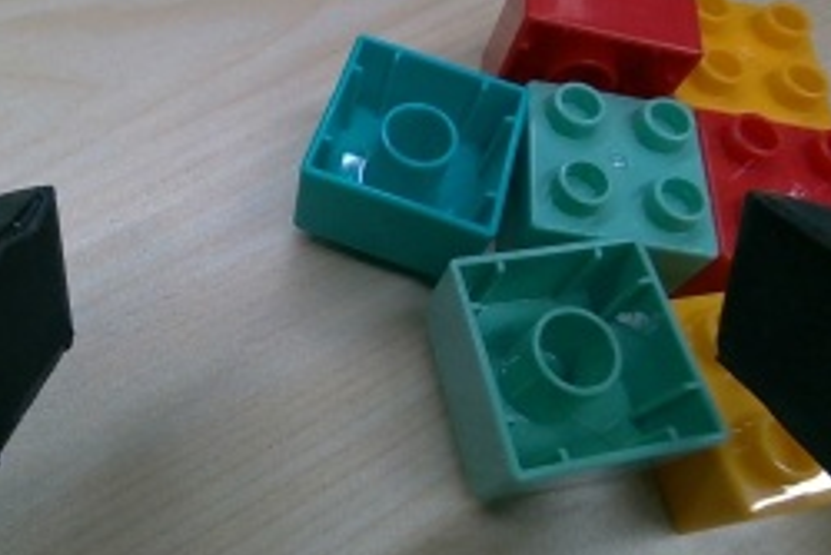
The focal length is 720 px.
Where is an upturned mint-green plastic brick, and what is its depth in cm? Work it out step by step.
Position in the image: (570, 367)
Edge pixels: (443, 389), (675, 328)
Span in the image = sqrt((675 - 443)**2 + (389 - 328)**2) = 240 px
Real span ~ 3.6 cm
Distance from the camera = focal length * real span / span in the image = 720 * 3.6 / 240 = 10.8 cm
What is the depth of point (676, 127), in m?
0.13
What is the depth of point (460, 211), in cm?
12.4
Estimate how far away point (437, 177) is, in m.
0.12
